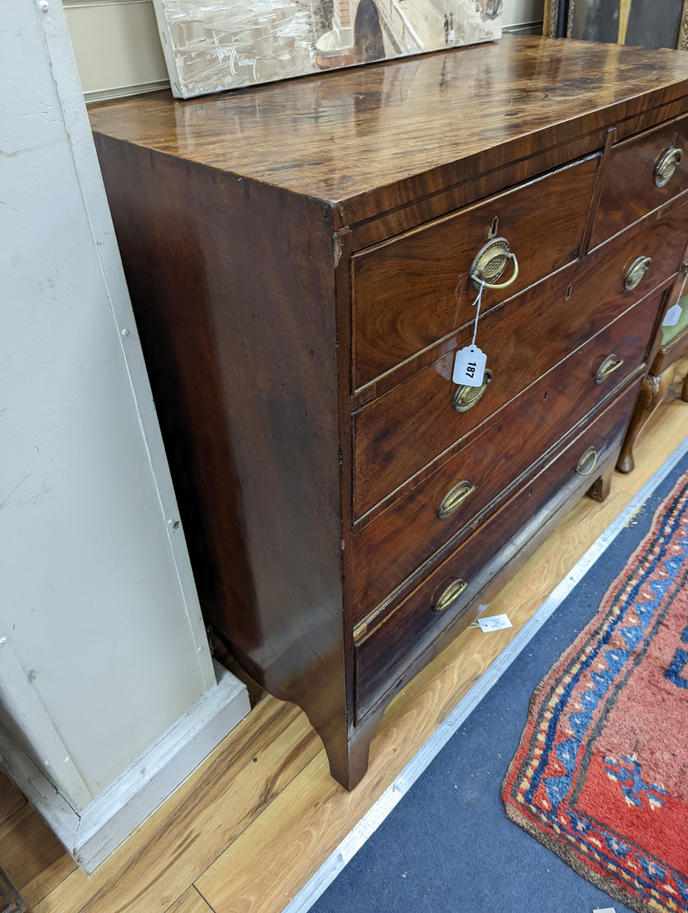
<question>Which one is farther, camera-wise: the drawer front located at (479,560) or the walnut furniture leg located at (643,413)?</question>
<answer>walnut furniture leg</answer>
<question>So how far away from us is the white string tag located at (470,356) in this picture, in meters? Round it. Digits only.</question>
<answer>1.1</answer>
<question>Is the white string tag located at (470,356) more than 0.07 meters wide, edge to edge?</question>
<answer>No.</answer>
